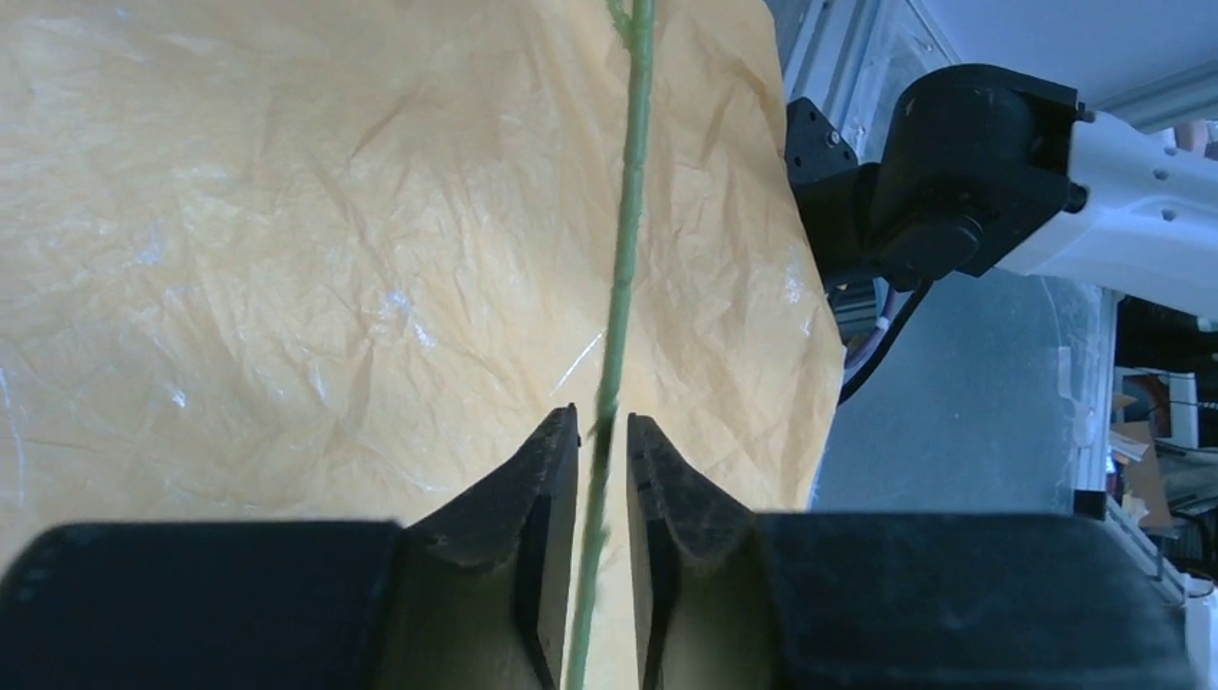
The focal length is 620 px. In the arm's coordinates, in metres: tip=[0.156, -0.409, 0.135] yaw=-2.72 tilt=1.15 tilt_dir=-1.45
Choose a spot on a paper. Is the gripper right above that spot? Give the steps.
Paper: at (315, 176)
Spot straight below the gripper: (435, 439)
Error right in the picture: about -0.054 m
Error up in the picture: about 0.093 m
Picture right, in the arm's axes = (cos(yaw), sin(yaw)) = (cos(-2.72), sin(-2.72)) = (-0.912, -0.409)
Picture up, in the arm's axes = (-sin(yaw), cos(yaw)) = (0.409, -0.912)
Move = error right * picture right + error up * picture up = -0.054 * (-0.912, -0.409) + 0.093 * (0.409, -0.912) = (0.087, -0.063) m
Goal = tip + move = (0.156, -0.409) + (0.087, -0.063) = (0.243, -0.472) m
Length of the move = sqrt(0.087^2 + (-0.063)^2) = 0.107 m
Lined up (within 0.02 m)? 0.107 >= 0.02, so no
